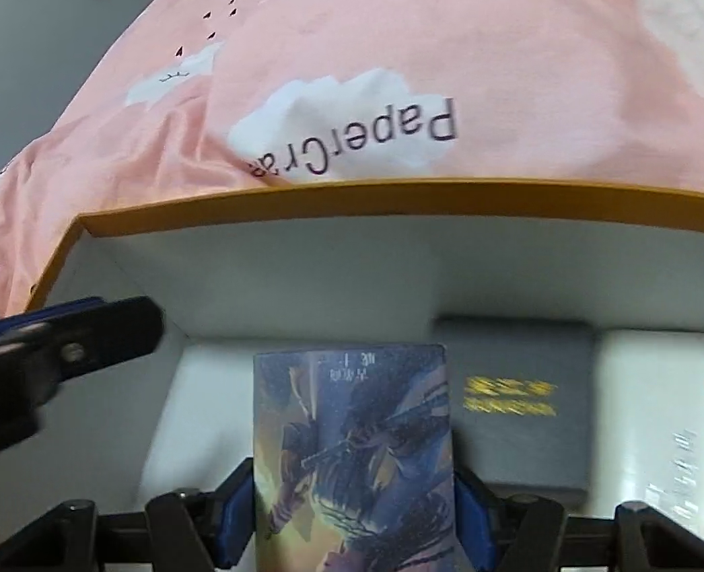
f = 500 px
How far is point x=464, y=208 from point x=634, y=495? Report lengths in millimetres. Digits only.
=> 127
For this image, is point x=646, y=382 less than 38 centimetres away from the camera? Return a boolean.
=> true
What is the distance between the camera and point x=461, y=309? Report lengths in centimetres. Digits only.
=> 21.8
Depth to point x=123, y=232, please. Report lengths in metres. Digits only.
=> 0.218
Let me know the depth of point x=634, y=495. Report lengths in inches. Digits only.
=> 6.4
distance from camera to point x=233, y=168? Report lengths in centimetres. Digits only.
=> 35.1
